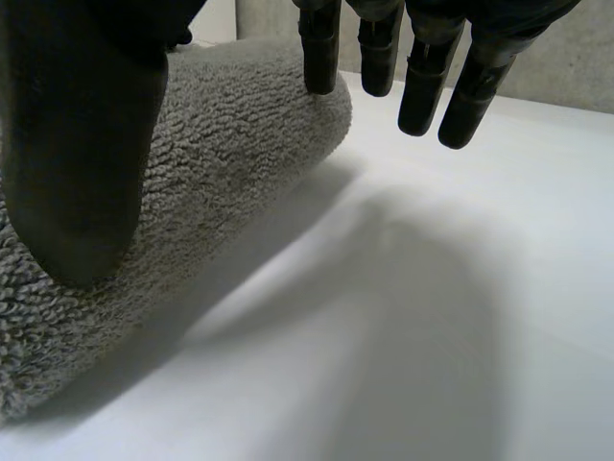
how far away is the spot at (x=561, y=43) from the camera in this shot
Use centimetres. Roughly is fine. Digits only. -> 53
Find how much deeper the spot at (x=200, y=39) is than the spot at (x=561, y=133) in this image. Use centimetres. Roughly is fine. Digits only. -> 38
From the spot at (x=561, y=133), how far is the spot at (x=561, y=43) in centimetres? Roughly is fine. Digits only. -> 20
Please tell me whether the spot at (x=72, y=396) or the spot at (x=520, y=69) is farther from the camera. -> spot at (x=520, y=69)
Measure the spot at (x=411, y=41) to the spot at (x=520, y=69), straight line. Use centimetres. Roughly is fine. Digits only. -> 19
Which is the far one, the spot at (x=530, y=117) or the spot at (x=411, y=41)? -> spot at (x=411, y=41)
